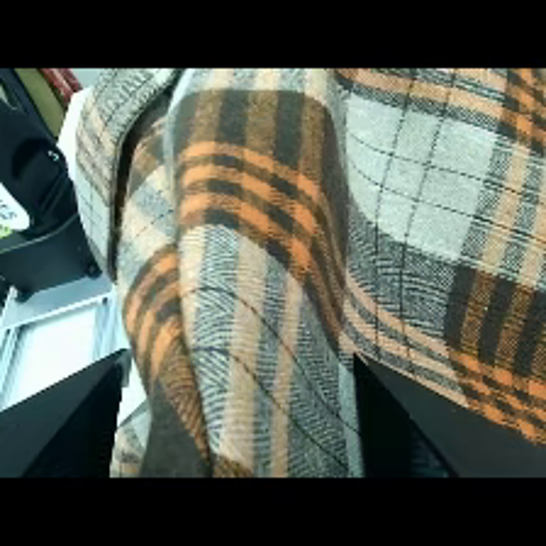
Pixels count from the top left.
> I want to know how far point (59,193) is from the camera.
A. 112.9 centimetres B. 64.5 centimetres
B
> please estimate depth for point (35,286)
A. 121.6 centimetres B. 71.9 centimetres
B
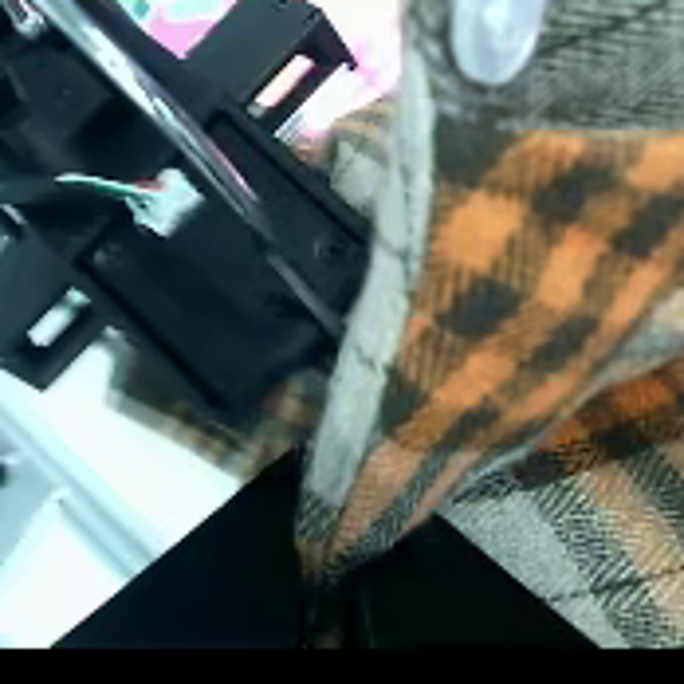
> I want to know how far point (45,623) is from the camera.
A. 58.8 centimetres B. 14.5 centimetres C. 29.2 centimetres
A
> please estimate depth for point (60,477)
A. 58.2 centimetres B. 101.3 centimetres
A
